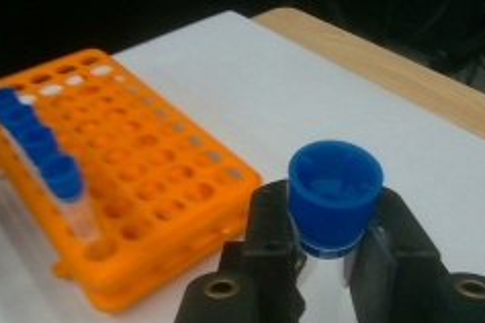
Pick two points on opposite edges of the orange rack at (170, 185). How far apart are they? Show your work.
Real size ≈ 12.2 cm
Edge pixels: (29, 210), (181, 114)
Apparent size = √((181 - 29)² + (210 - 114)²) = 180 px
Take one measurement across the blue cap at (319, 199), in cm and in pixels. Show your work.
Real size ≈ 1.3 cm
Edge pixels: (289, 199), (375, 199)
Apparent size = 375 - 289 = 86 px
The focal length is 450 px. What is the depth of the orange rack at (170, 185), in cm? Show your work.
Distance from the camera = focal length × real size / apparent size = 450 × 12.2 / 180 = 30.5 cm
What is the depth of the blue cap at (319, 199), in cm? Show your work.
Distance from the camera = focal length × real size / apparent size = 450 × 1.3 / 86 = 6.8 cm
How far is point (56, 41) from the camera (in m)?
1.019
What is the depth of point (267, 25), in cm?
58.3
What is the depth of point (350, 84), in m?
0.449
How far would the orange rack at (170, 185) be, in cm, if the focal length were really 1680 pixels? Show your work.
Distance from the camera = focal length × real size / apparent size = 1680 × 12.2 / 180 = 113.9 cm
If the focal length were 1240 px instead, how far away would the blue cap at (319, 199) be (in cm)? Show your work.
Distance from the camera = focal length × real size / apparent size = 1240 × 1.3 / 86 = 18.7 cm
